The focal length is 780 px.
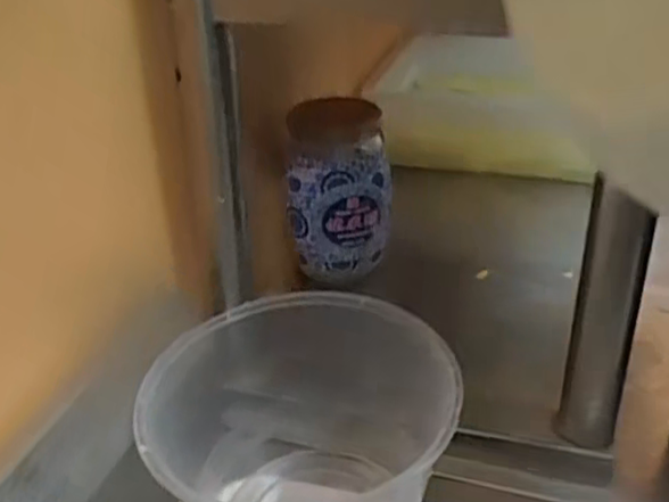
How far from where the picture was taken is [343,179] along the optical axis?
2.299 ft

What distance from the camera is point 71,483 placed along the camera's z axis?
397mm

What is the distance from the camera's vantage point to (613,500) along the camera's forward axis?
19.85 inches

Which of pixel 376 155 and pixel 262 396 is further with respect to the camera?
pixel 376 155

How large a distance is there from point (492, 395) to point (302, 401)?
0.156 metres

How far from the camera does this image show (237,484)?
1.708 feet

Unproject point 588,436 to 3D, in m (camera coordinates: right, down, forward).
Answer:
(0.168, 0.122, 0.516)

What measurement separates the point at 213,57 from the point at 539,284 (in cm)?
44.2

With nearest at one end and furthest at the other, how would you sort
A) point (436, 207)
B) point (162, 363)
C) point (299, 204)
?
point (162, 363)
point (299, 204)
point (436, 207)

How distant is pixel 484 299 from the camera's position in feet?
2.504

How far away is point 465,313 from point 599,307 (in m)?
0.295

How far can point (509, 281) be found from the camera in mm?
763

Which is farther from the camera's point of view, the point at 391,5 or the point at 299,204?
the point at 299,204

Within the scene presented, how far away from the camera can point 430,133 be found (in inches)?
40.63

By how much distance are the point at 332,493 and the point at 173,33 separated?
30.5cm

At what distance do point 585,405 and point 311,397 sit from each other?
190 mm

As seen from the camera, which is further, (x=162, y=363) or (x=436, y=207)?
(x=436, y=207)

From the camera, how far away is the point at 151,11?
1.522 ft

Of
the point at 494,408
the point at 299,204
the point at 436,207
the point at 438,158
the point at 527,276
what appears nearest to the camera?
the point at 494,408

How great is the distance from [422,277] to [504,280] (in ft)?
0.261

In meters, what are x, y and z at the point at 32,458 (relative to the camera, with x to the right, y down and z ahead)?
(-0.150, 0.103, 0.385)

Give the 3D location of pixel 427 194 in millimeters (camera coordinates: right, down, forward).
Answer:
(112, -69, 941)

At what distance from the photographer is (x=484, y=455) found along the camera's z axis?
0.536m
